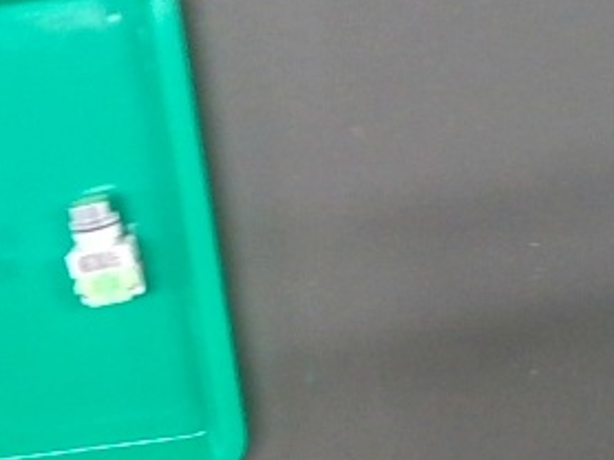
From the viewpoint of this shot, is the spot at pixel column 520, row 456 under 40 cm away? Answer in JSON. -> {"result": false}
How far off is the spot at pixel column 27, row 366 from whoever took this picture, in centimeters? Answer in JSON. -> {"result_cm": 54.6}
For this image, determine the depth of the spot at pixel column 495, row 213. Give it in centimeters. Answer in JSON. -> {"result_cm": 53.9}
